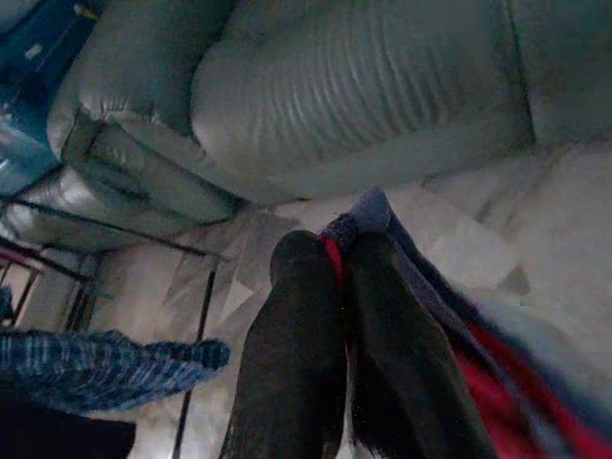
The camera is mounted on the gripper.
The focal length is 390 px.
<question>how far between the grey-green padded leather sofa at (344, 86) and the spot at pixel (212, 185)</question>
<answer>The grey-green padded leather sofa at (344, 86) and the spot at pixel (212, 185) are 20.3 in apart.</answer>
